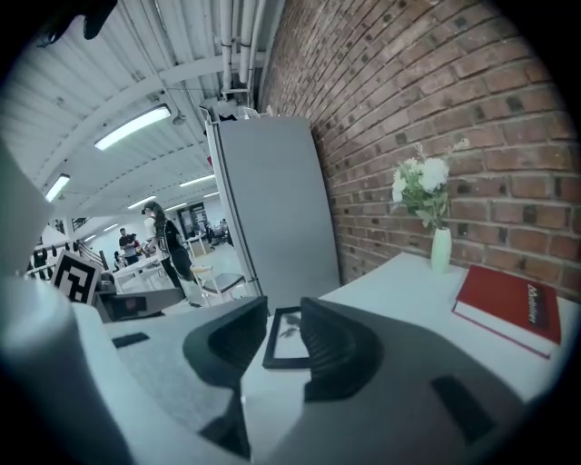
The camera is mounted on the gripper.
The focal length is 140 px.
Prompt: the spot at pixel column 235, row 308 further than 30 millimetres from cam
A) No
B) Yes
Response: B)

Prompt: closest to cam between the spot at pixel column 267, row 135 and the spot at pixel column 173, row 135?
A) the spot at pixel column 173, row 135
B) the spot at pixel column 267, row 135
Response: B)

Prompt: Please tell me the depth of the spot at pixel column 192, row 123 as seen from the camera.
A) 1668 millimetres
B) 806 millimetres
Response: A)

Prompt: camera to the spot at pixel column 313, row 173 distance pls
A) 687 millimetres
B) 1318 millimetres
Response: A)

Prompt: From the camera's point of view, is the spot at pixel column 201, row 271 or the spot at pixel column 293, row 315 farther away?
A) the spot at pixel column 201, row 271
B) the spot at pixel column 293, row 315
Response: A)

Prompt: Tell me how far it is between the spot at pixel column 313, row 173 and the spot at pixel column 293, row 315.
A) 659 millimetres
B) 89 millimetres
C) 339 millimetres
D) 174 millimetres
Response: A)

